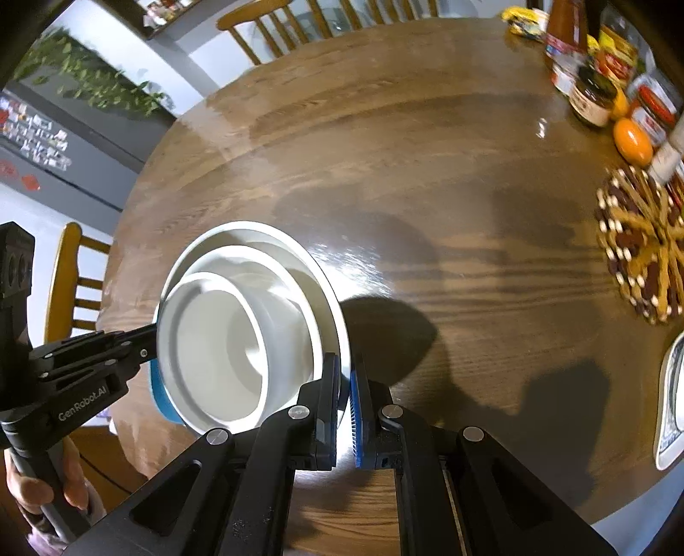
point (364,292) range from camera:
215 millimeters
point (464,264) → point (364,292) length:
85 millimeters
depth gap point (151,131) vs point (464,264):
725 millimeters
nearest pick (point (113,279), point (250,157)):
point (250,157)
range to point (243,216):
285 millimeters
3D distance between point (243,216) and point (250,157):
101 millimeters
